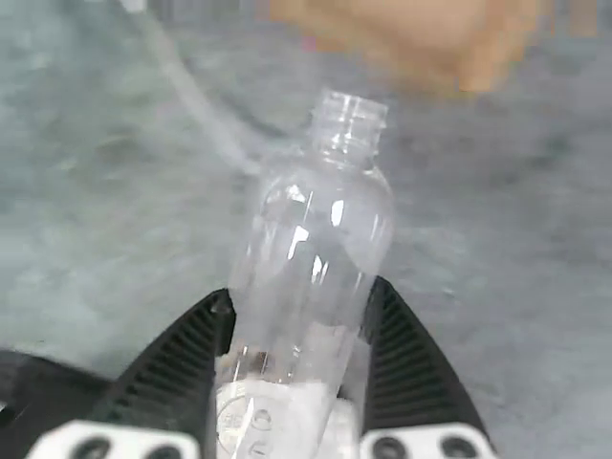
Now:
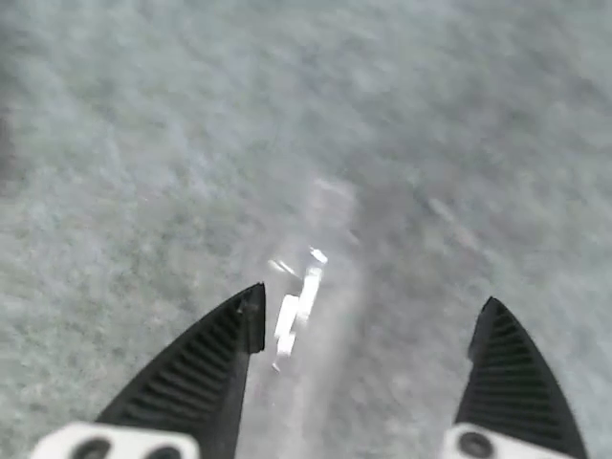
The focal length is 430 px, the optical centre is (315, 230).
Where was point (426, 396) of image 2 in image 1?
out of view
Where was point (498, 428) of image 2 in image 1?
on the gripper
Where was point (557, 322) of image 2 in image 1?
out of view
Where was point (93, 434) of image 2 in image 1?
on the gripper
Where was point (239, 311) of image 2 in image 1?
on the gripper
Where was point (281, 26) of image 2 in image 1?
out of view
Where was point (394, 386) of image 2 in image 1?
out of view
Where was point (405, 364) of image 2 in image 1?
out of view
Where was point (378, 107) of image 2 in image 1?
out of view
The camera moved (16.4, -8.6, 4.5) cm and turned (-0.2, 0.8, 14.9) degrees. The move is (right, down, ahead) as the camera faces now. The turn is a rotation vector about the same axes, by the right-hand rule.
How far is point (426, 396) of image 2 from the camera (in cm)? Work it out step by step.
Match in image 1: out of view, so can't triangulate
Depth: about 19.5 cm
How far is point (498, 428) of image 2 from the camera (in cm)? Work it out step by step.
Match in image 1: it moves with the camera, so can't triangulate
Depth: about 8.0 cm
